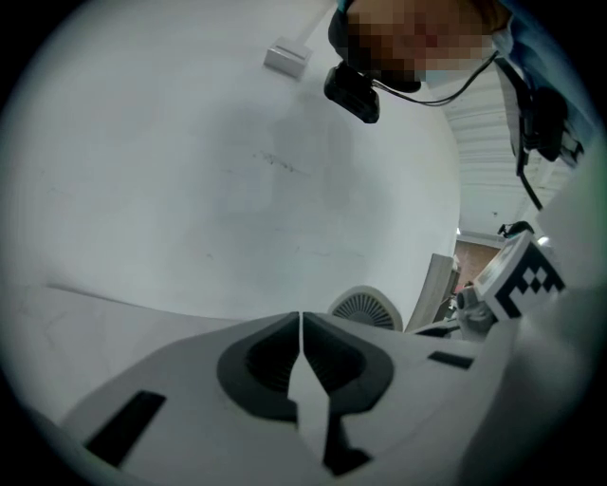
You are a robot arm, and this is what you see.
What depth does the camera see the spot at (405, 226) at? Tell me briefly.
Around 46.1 centimetres.
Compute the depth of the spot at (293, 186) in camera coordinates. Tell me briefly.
I'd say 25.6 centimetres.
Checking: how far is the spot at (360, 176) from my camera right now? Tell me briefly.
Maybe 32.6 centimetres.
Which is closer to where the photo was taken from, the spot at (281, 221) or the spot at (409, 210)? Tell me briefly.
The spot at (281, 221) is closer to the camera.
